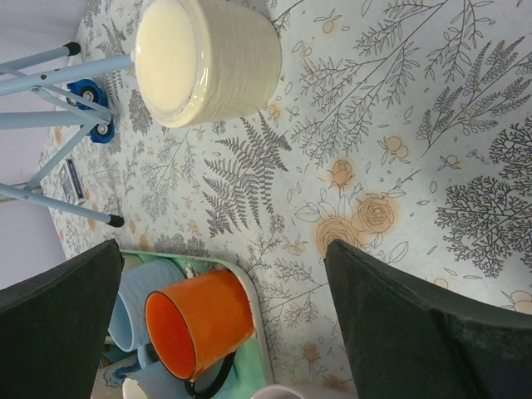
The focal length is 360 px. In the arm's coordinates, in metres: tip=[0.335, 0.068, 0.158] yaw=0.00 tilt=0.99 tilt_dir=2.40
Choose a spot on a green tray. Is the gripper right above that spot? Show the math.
Green tray: at (251, 363)
Spot straight below the gripper: (392, 189)
Offset right in the image ≈ -0.129 m
Offset up in the image ≈ -0.221 m
Image right, in the arm's axes = (cos(yaw), sin(yaw)) = (cos(0.00), sin(0.00)) = (1.000, 0.000)
Image up, in the arm's axes = (-sin(yaw), cos(yaw)) = (0.000, 1.000)
Move = offset right × image right + offset up × image up = -0.129 × (1.000, 0.000) + (-0.221) × (0.000, 1.000) = (-0.129, -0.221) m
New position = tip + move = (0.335, 0.068) + (-0.129, -0.221) = (0.206, -0.153) m
Length of the move = √((-0.129)² + (-0.221)²) = 0.256 m
Lined up (within 0.02 m)? 0.256 ≥ 0.02, so no
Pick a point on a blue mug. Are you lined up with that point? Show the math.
Blue mug: at (155, 274)
Spot straight below the gripper: (392, 189)
Offset right in the image ≈ -0.259 m
Offset up in the image ≈ -0.147 m
Image right, in the arm's axes = (cos(yaw), sin(yaw)) = (cos(0.00), sin(0.00)) = (1.000, 0.000)
Image up, in the arm's axes = (-sin(yaw), cos(yaw)) = (0.000, 1.000)
Move = offset right × image right + offset up × image up = -0.259 × (1.000, 0.000) + (-0.147) × (0.000, 1.000) = (-0.259, -0.147) m
New position = tip + move = (0.335, 0.068) + (-0.259, -0.147) = (0.076, -0.079) m
Length of the move = √((-0.259)² + (-0.147)²) = 0.298 m
Lined up (within 0.02 m)? 0.298 ≥ 0.02, so no
